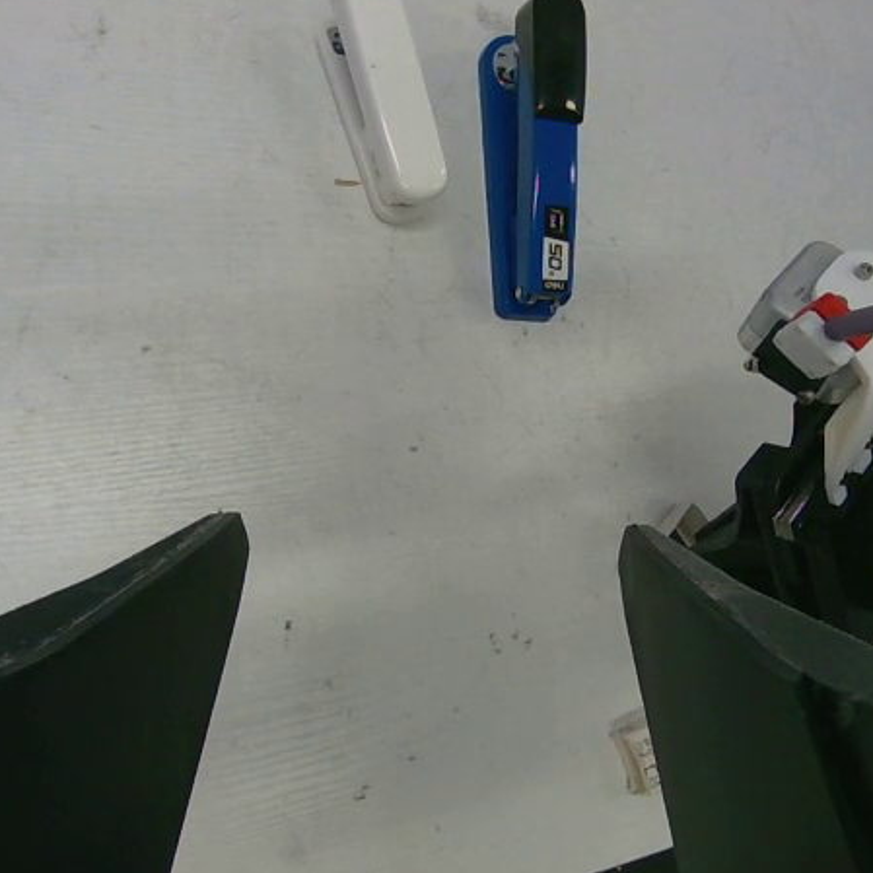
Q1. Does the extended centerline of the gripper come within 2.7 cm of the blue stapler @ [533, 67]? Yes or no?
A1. No

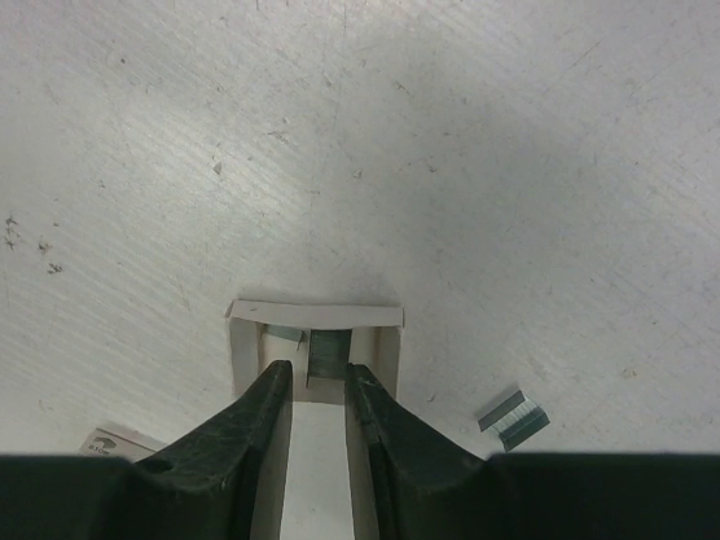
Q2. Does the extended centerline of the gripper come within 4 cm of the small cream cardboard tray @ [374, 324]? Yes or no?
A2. Yes

